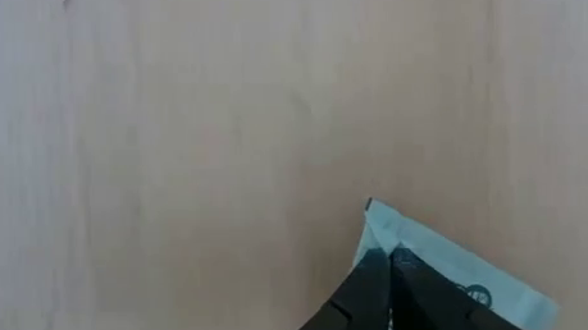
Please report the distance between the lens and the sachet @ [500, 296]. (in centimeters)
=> Roughly 10.3 centimeters from the viewpoint.
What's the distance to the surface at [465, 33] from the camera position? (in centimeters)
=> Roughly 10.8 centimeters.
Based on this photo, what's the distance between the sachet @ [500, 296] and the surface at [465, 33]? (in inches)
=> Somewhere around 2.8 inches.
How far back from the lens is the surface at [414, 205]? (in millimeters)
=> Depth: 108 millimeters.
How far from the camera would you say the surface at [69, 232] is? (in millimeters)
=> I'd say 118 millimeters.
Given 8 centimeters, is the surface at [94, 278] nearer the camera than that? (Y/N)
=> N
